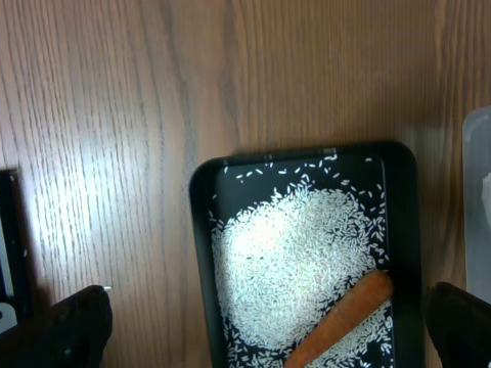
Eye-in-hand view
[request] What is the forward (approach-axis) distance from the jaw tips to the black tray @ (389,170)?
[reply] That'd be 0.212m.
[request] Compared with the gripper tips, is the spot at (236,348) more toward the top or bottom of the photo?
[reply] The spot at (236,348) is nearer the bottom of the photo than the gripper tips.
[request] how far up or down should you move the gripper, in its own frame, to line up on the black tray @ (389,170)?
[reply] It's 0.051m down.
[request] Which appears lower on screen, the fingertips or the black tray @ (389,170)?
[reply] The fingertips are lower in the image.
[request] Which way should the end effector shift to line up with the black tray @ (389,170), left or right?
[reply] I'd say right.
